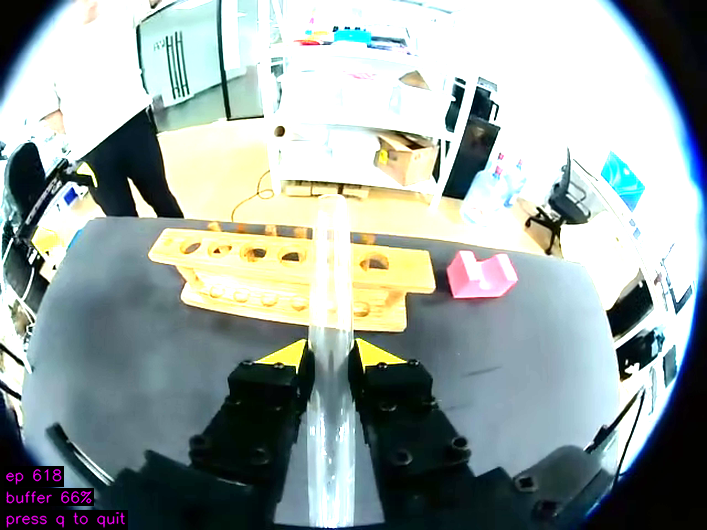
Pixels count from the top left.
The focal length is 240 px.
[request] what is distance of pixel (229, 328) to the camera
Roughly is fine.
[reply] approx. 21 cm
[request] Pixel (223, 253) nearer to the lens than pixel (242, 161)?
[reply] yes
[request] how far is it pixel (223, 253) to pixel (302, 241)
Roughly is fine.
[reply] approx. 6 cm
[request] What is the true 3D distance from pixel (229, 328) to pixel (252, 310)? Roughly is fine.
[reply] approx. 3 cm
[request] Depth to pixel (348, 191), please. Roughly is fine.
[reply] approx. 155 cm
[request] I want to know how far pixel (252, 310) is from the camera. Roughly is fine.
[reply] approx. 21 cm
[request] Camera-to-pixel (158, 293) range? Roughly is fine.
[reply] approx. 22 cm
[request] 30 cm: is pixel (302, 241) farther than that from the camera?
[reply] no
